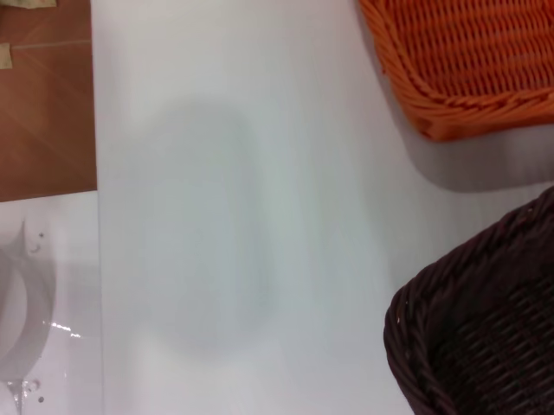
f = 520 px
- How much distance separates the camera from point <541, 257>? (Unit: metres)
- approximately 0.332 metres
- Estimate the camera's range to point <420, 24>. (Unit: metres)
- approximately 0.399 metres
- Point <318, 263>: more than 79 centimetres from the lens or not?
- no
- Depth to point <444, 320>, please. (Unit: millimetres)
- approximately 327 millimetres
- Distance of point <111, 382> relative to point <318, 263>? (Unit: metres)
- approximately 0.147 metres
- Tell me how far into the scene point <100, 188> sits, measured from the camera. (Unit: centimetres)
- approximately 36.0 centimetres
